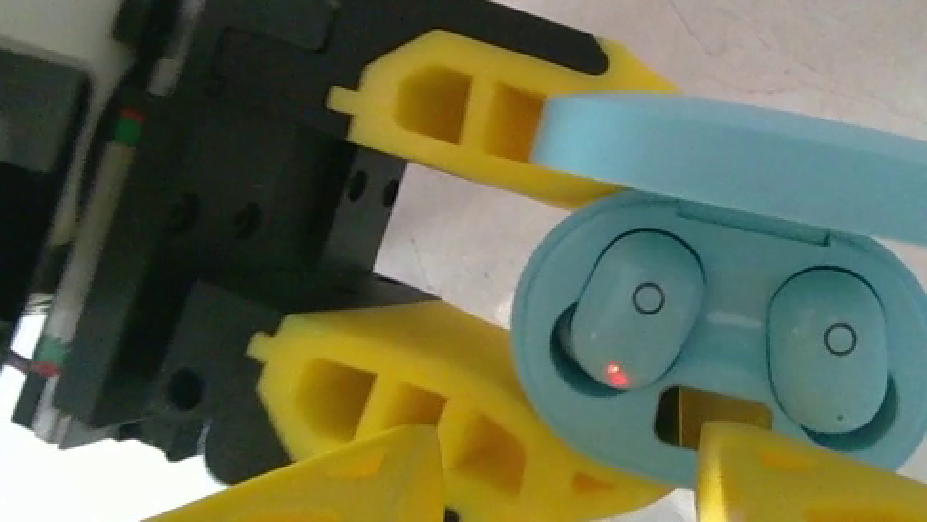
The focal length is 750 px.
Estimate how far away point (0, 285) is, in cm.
9.7
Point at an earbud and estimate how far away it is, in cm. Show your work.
Pixel: (643, 297)
Edge pixels: (599, 379), (674, 240)
Apparent size = √((674 − 599)² + (379 − 240)²) = 158 px
Actual size ≈ 2.1 cm
Distance = focal length × actual size ÷ apparent size = 750 × 2.1 ÷ 158 = 10.0 cm
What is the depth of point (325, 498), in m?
0.072
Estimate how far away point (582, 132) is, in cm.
7.6
